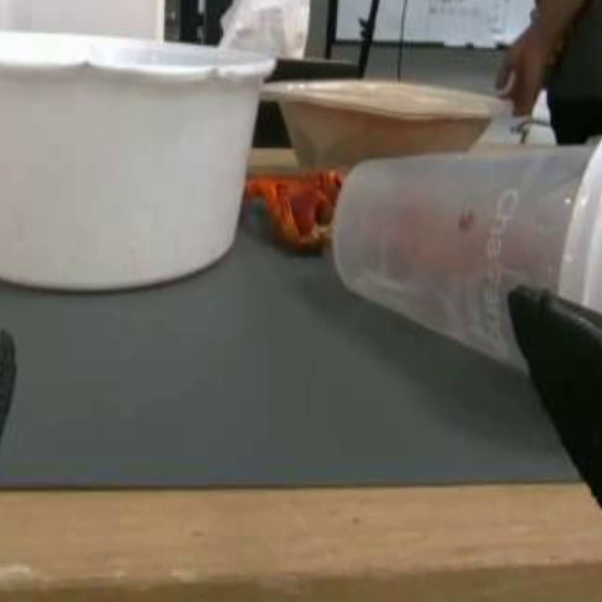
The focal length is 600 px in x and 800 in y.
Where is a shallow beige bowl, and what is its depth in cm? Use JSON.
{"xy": [380, 113], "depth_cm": 46.1}
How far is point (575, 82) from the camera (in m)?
1.04
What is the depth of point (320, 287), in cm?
34.5
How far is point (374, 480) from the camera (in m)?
0.20
